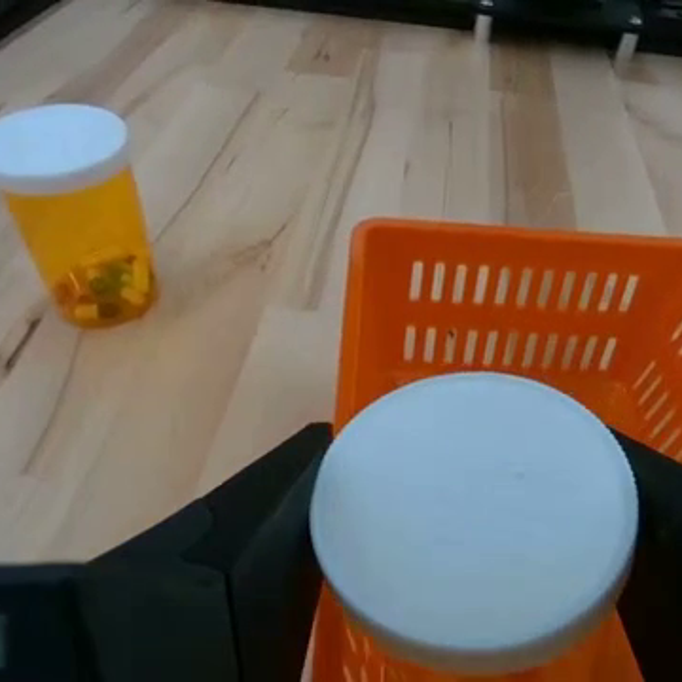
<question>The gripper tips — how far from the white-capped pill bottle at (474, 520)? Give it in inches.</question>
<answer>1.2</answer>
